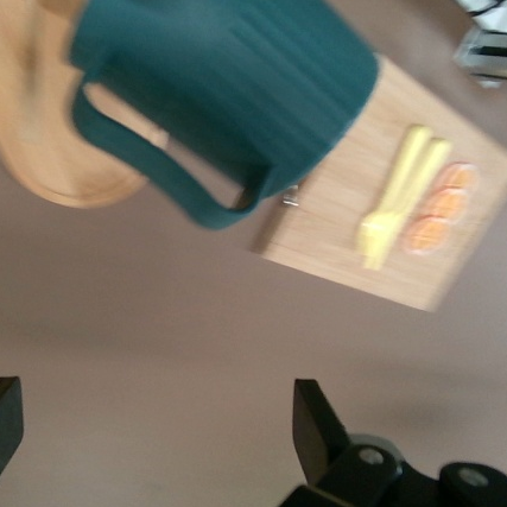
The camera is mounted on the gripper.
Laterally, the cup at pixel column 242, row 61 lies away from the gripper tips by 2.8 centimeters right.
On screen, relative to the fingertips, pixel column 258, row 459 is lower.
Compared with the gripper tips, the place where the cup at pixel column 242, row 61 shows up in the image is higher.
